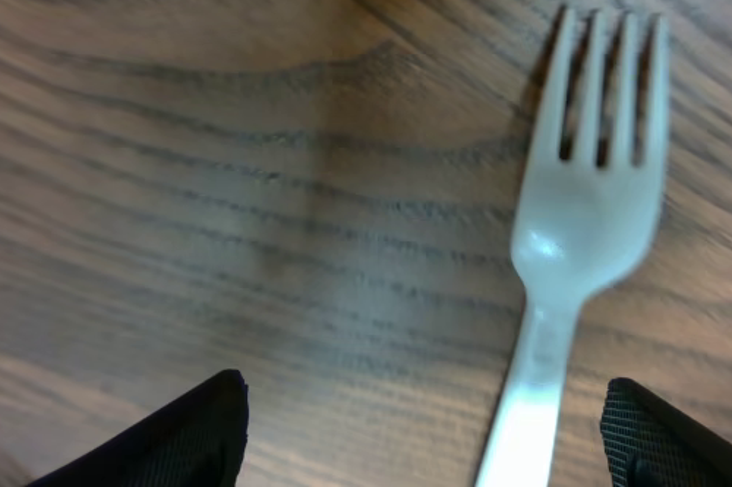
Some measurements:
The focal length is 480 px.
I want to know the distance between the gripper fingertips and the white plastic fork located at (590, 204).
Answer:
about 4.9 cm
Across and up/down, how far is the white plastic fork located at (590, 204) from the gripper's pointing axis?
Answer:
right by 3.0 cm; up by 3.9 cm
